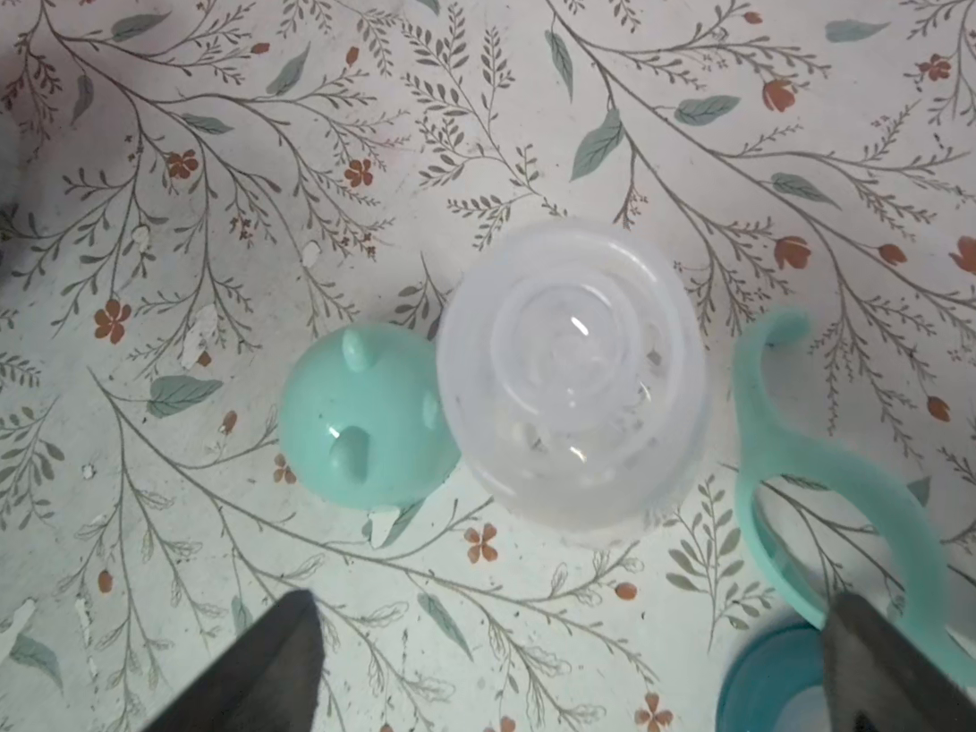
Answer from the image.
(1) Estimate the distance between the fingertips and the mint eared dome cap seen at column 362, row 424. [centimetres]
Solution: The fingertips are 13.0 centimetres from the mint eared dome cap seen at column 362, row 424.
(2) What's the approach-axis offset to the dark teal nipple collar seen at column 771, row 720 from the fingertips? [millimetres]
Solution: About 53 millimetres.
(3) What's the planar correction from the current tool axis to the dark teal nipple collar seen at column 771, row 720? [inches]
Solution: The alignment correction needed for the dark teal nipple collar seen at column 771, row 720 in the gripper's own frame is 2.5 inches right and 4.5 inches down.
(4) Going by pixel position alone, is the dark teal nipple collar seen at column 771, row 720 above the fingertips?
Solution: No.
